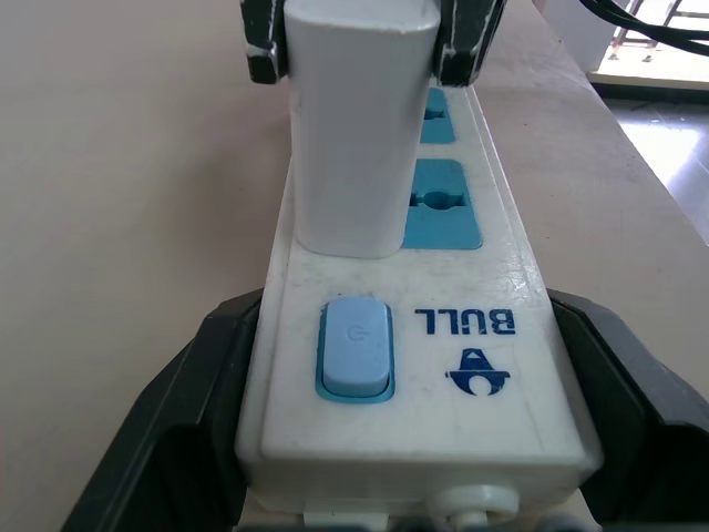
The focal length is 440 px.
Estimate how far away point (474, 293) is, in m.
0.09
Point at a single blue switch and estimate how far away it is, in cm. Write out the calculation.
Pixel: (355, 349)
Opposite edges: (318, 347), (391, 347)
Apparent span = 391 - 318 = 73 px
True span ~ 1.3 cm
Depth = focal length * true span / apparent span = 440 * 1.3 / 73 = 7.8 cm
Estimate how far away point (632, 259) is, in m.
0.15
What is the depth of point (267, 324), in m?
0.08
